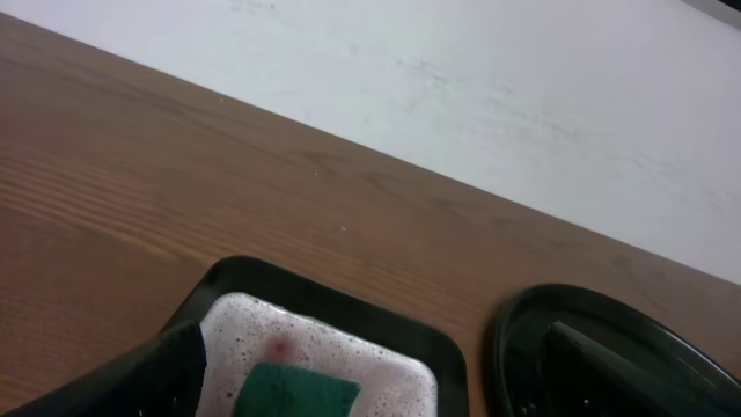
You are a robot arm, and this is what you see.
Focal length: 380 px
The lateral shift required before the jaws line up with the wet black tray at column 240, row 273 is 9.2 centimeters left.
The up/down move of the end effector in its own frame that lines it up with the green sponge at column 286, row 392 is 11.1 centimeters down.
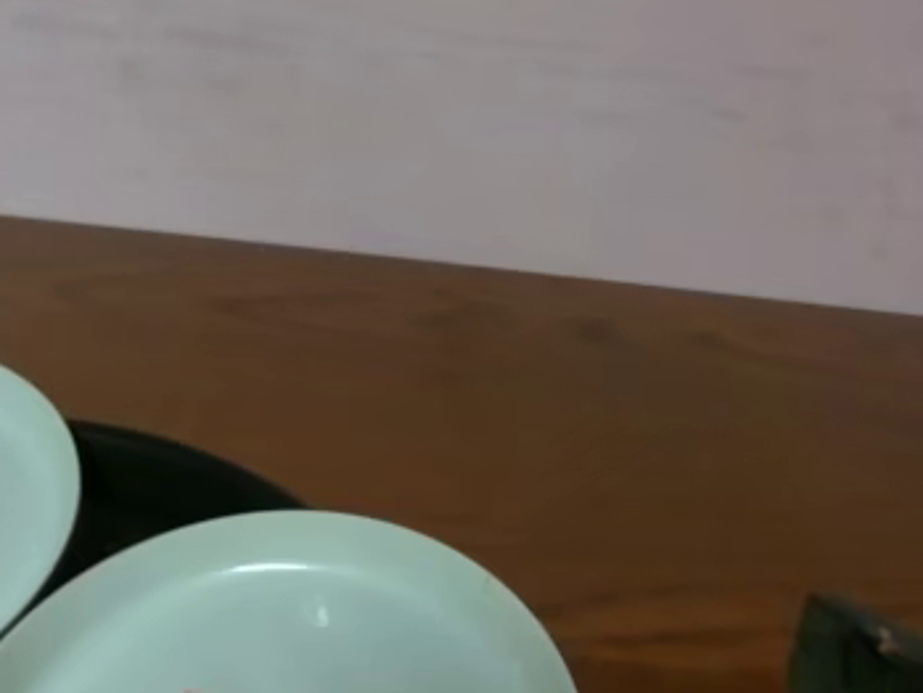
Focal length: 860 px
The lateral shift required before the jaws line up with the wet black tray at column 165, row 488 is 7.5 centimeters left.
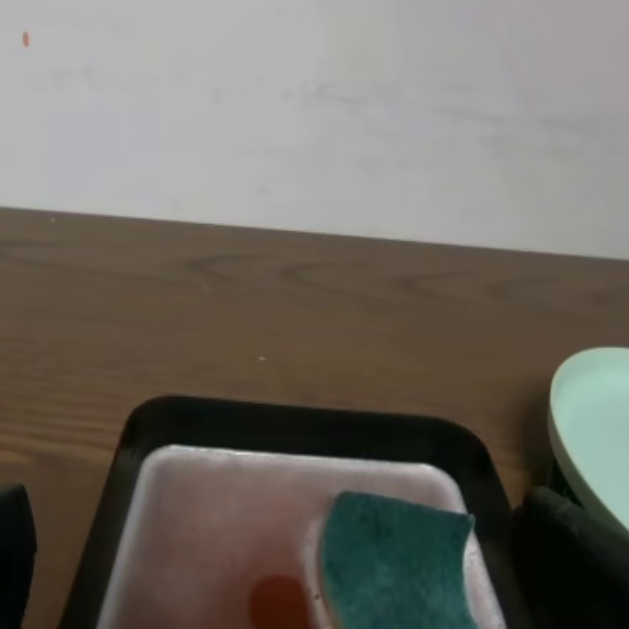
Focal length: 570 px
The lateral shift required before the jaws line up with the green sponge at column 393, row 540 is 5.3 centimeters right.
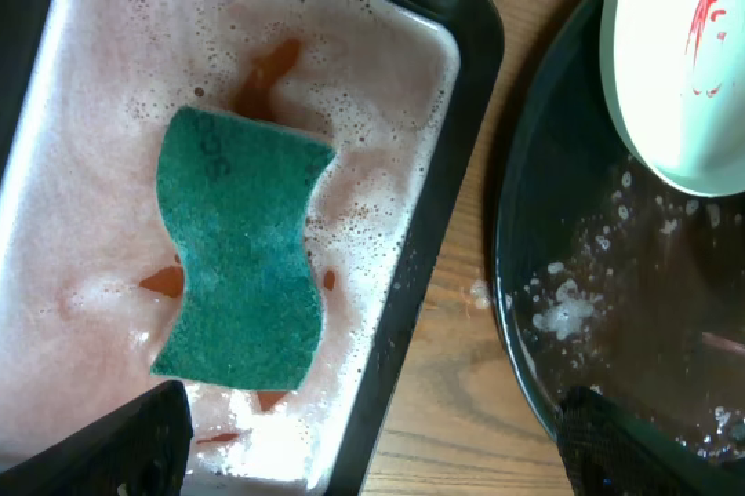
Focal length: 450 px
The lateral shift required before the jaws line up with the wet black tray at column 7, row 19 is 14.0 centimeters left.
